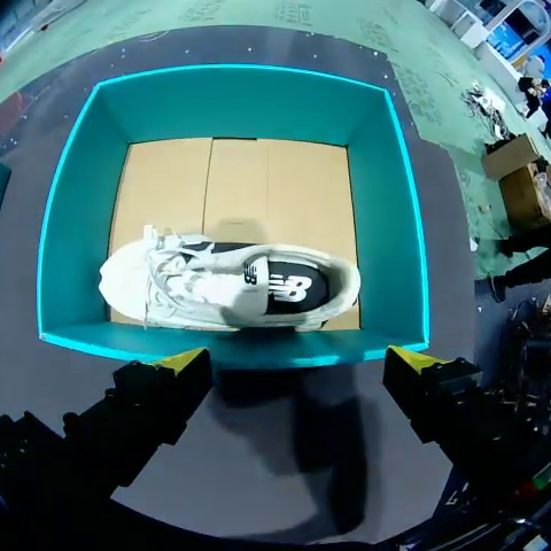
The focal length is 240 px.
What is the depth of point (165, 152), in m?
0.297
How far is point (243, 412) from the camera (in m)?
0.277
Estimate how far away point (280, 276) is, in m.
0.244
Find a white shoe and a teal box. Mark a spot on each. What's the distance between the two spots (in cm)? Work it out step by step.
White shoe: pixel (231, 287), depth ≈ 21.0 cm
Teal box: pixel (235, 98), depth ≈ 24.3 cm
Gap across the image ≈ 22.6 cm
Depth gap = 24.3 - 21.0 = 3.3 cm
Total distance = √(gap across the image² + depth gap²) = √(22.6² + 3.3²) = 22.8 cm
